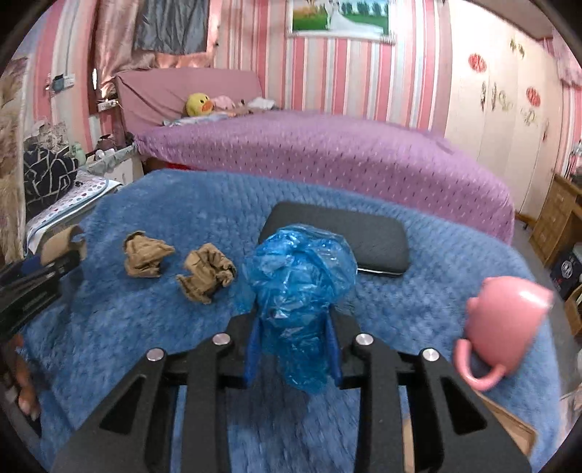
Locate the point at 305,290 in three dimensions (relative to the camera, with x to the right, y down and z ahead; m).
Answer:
(0.006, 0.023, 0.098)

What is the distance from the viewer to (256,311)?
0.311ft

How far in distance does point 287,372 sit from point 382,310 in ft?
0.347

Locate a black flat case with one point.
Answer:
(345, 233)

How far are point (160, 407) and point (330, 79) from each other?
2943 mm

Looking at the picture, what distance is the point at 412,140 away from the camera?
3.419 feet

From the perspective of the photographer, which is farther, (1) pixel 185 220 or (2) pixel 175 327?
(1) pixel 185 220

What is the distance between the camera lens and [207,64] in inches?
64.24

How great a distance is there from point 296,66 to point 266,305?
3.028 metres

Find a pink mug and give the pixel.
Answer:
(505, 309)

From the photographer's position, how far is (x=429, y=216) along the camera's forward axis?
0.270 meters

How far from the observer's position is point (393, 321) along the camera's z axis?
162 mm

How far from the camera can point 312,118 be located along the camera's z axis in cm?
148.7

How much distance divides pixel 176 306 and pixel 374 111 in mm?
2788

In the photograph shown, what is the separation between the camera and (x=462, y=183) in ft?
2.061

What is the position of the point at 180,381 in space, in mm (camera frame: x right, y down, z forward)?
(-38, 49, 59)

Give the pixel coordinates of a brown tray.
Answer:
(509, 425)

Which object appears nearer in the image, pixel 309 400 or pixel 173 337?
pixel 309 400

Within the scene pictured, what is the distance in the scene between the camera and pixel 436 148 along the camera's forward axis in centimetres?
95.8

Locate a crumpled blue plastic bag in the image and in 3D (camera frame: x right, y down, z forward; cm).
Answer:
(302, 276), at (0.5, 1.7, 10.2)

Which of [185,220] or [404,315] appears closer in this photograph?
[404,315]
